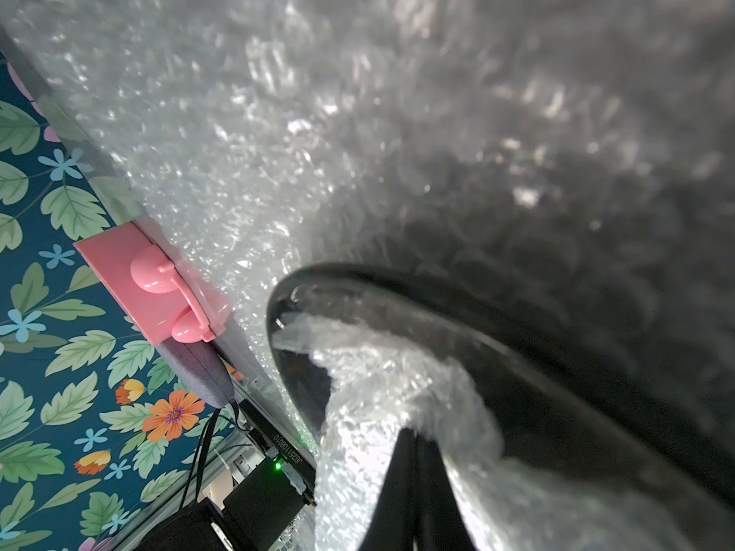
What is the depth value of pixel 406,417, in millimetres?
94
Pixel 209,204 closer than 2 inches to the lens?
No
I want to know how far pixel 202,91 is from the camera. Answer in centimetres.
8.3
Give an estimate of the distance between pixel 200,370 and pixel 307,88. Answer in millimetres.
356
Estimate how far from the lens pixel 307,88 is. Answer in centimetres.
6.0
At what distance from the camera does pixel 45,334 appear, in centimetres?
44.2
